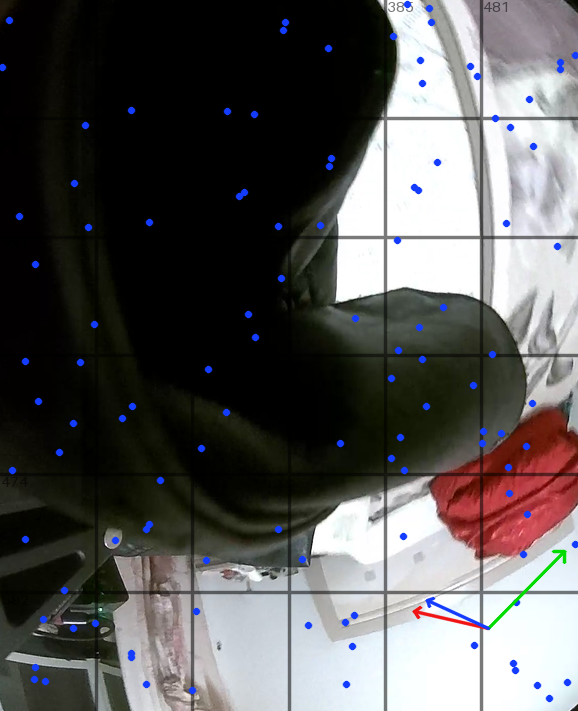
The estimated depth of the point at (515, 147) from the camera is 10.4 in.
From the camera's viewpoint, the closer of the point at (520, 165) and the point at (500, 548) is the point at (520, 165).
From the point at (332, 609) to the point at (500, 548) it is 41.7 in.
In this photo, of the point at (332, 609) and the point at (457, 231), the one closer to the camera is the point at (457, 231).
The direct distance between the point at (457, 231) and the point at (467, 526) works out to 38.2 in.
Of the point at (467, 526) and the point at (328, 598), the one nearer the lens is the point at (467, 526).
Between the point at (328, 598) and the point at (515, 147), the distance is 78.4 in.
